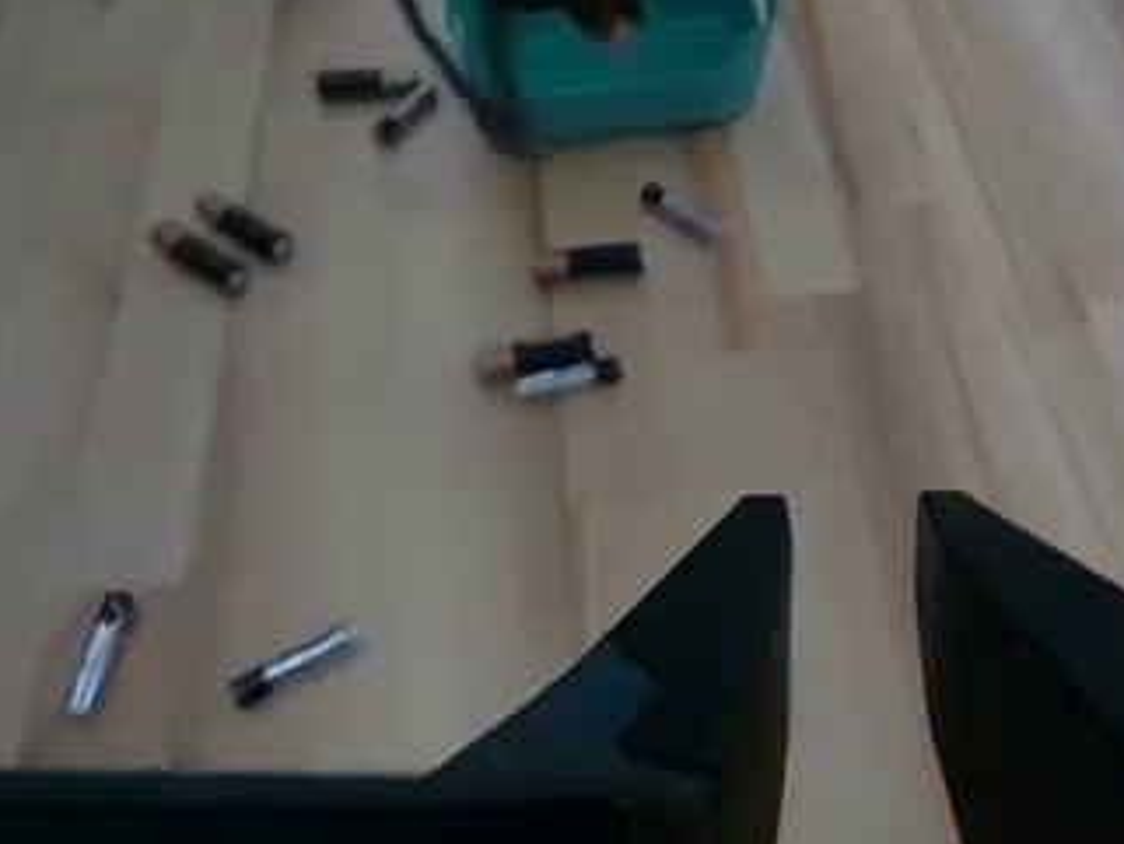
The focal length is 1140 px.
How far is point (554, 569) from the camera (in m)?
0.414
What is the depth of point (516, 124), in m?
0.542
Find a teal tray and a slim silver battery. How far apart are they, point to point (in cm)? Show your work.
Teal tray: pixel (670, 85), depth ≈ 53.6 cm
Slim silver battery: pixel (117, 611), depth ≈ 39.0 cm
Gap in the image plane ≈ 28.1 cm
Depth gap = 53.6 − 39.0 = 14.6 cm
Total distance = √(gap in the image plane² + depth gap²) = √(28.1² + 14.6²) = 31.7 cm
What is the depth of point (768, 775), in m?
0.080
